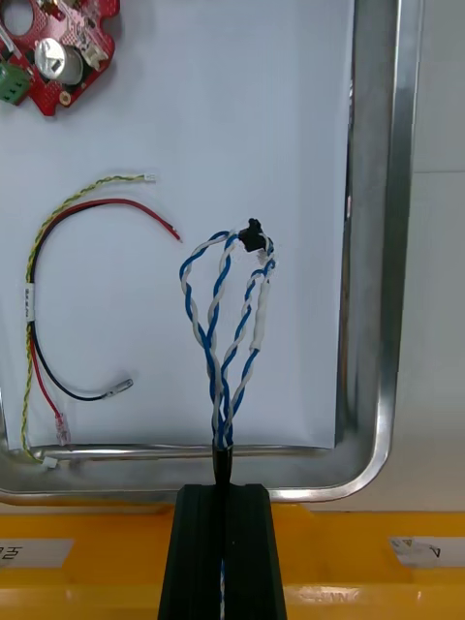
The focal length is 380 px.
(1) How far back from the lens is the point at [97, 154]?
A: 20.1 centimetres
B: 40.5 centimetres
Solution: A
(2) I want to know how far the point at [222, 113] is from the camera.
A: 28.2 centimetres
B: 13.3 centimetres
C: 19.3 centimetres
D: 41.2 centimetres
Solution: C
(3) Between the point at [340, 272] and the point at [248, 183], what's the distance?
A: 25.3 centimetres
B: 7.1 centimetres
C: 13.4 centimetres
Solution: B
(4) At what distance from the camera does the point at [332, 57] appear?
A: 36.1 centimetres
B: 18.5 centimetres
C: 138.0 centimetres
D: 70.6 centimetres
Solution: B
